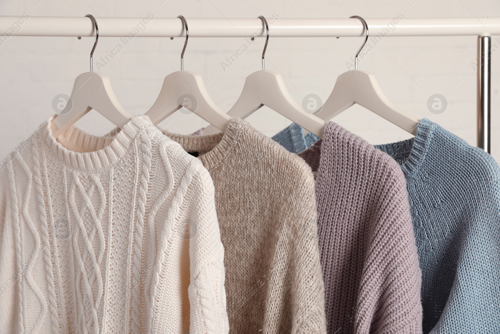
depth at the white wooden hanger @ (90, 99) - 1031 mm
sensor-to-chrome hanger hook @ (96, 36) distance - 997 mm
pixel (430, 259) depth estimate - 980 mm
pixel (148, 190) observed depth - 952 mm
pixel (43, 235) camera range - 1055 mm
camera-to-pixel (167, 99) distance - 1023 mm
est. distance the white wooden hanger @ (90, 99) to the chrome hanger hook @ (96, 36) - 110 mm
